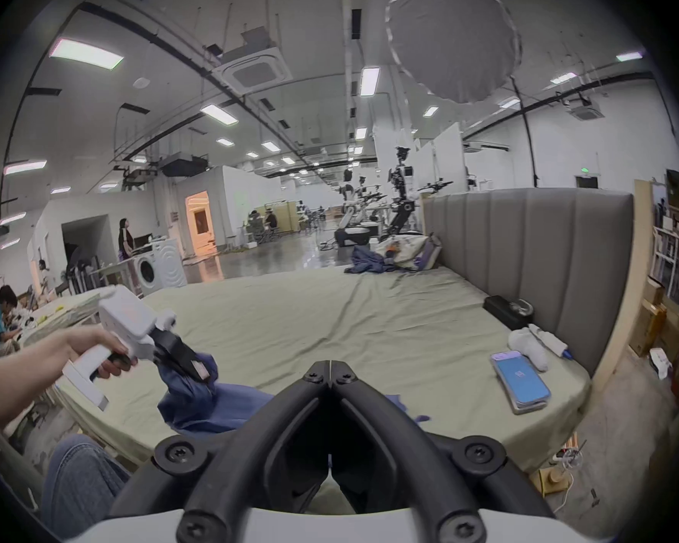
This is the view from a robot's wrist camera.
How far from the camera would you say the spot at pixel column 504, row 328 is in m? Tell me briefly.
Somewhere near 0.46 metres.
Next: the spot at pixel column 213, row 297 or the spot at pixel column 326, row 254, which is closer to the camera? Answer in a sentence.
The spot at pixel column 213, row 297 sits closer.
Which is farther from the spot the photo was taken from, the spot at pixel column 195, row 149 or the spot at pixel column 481, row 240? Answer in a sentence.
The spot at pixel column 195, row 149 is deeper.
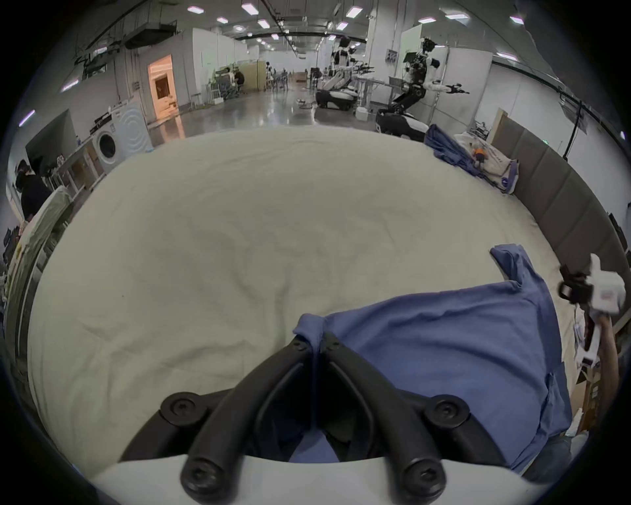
How far from the camera would you say the spot at pixel column 309, row 243 is in m? Tell me briefly.
Somewhere near 0.26 metres.
Next: the spot at pixel column 242, row 300 or the spot at pixel column 476, row 264, which is closer to the camera? Answer in a sentence.
The spot at pixel column 242, row 300 sits closer.
Which is farther from the spot the photo was taken from, the spot at pixel column 348, row 264 or the spot at pixel column 448, row 151? Answer in a sentence.
The spot at pixel column 448, row 151 is deeper.
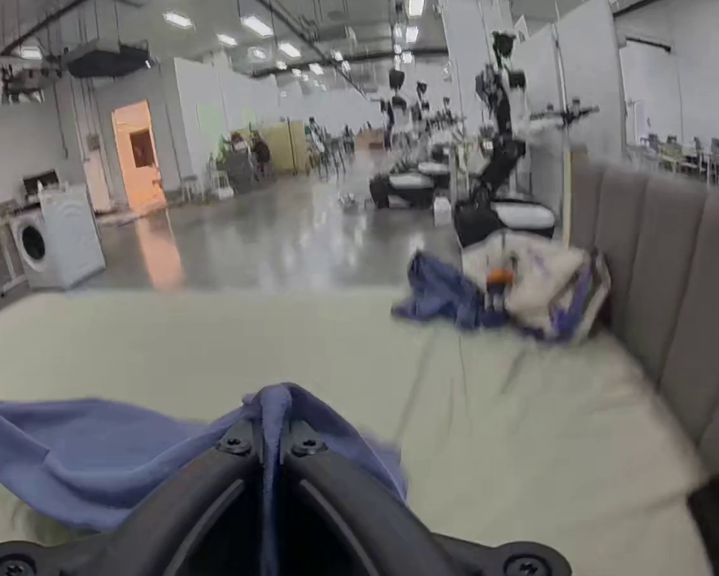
How far from the camera would you say the spot at pixel column 415, row 184 is in m? Tell me briefly.
Somewhere near 3.85 metres.
Next: the spot at pixel column 215, row 271 or the spot at pixel column 329, row 93, which is closer to the camera? Answer in a sentence.
The spot at pixel column 215, row 271 sits closer.
Which is farther from the spot the photo was taken from, the spot at pixel column 69, row 169 or the spot at pixel column 403, row 130? Answer in a sentence.
The spot at pixel column 69, row 169 is deeper.
